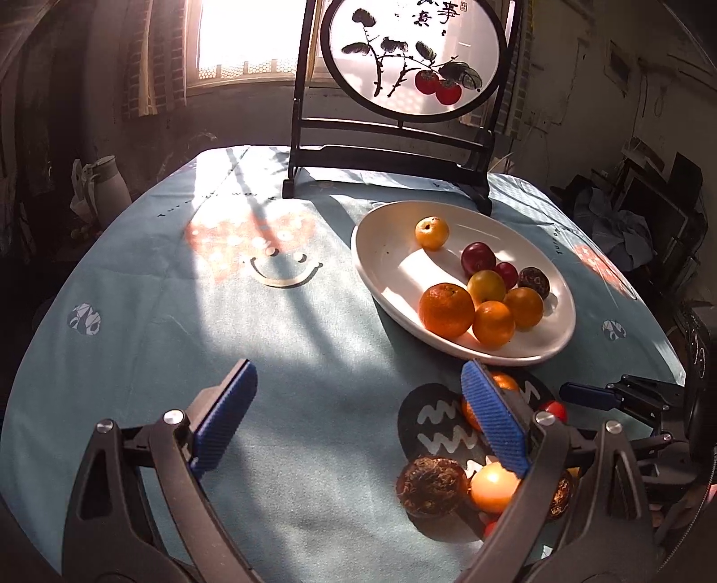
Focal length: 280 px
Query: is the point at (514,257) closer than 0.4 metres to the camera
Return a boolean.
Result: True
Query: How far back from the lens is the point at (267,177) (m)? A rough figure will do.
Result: Approx. 0.43 metres
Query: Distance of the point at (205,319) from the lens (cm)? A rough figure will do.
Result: Approx. 20 centimetres
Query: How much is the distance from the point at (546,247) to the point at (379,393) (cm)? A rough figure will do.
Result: Approx. 38 centimetres
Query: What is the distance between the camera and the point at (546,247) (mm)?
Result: Approx. 381 millimetres
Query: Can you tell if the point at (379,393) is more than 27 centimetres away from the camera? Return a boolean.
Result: False
